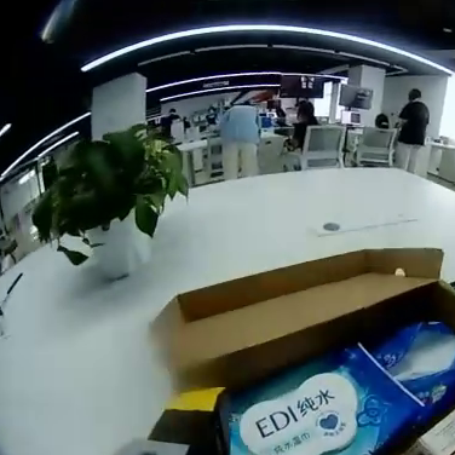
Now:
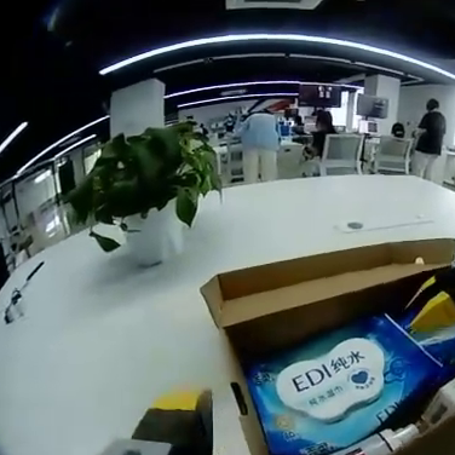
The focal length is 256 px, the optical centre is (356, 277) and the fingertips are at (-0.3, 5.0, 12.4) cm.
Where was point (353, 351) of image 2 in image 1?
[322, 390]
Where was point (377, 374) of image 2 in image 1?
[348, 418]
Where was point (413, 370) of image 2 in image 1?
[389, 413]
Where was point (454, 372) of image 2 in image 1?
[437, 411]
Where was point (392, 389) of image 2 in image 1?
[366, 434]
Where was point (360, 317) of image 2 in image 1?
[330, 347]
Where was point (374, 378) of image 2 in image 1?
[345, 423]
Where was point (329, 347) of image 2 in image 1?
[296, 385]
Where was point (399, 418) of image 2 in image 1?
out of view
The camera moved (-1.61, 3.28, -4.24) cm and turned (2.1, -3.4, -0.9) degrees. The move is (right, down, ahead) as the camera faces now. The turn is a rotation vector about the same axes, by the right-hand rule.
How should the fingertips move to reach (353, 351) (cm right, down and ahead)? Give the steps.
Match in image 1: (322, 390)
Lens distortion: too large to triangulate
Depth: about 25.3 cm
Right of the camera: about -0.3 cm
Down from the camera: about 7.5 cm
Offset = (right, down, depth) - fingertips = (-0.3, 7.5, 25.3) - (-0.3, 5.0, 12.4) = (0.0, 2.5, 12.9) cm
Between the fingers? no
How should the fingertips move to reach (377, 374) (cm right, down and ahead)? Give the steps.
Match in image 1: (348, 418)
Lens distortion: too large to triangulate
Depth: about 23.0 cm
Right of the camera: about 2.0 cm
Down from the camera: about 9.1 cm
Offset = (right, down, depth) - fingertips = (2.0, 9.1, 23.0) - (-0.3, 5.0, 12.4) = (2.3, 4.1, 10.6) cm
Between the fingers? no
